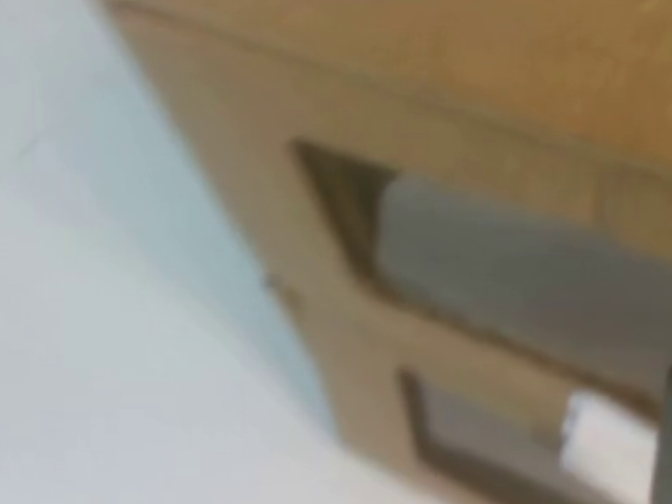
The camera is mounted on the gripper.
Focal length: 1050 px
Operator: distance from camera to the spot at pixel column 39, row 11? In mm, please.
Robot: 785 mm
Operator: Looking at this photo, what's the depth of the spot at pixel column 130, row 468? In mm, please.
Robot: 534 mm
Operator: What's the distance from my viewpoint to the spot at pixel column 76, row 81? In mm, please.
Robot: 726 mm
Operator: I need to know: is the spot at pixel column 438, row 322 over 100 mm from the camera? Write 1 for yes and 0 for no.
Robot: 1
Operator: Tell me how far into the scene the spot at pixel column 88, row 268 sits, measured from the camera. In mm, please.
Robot: 621 mm
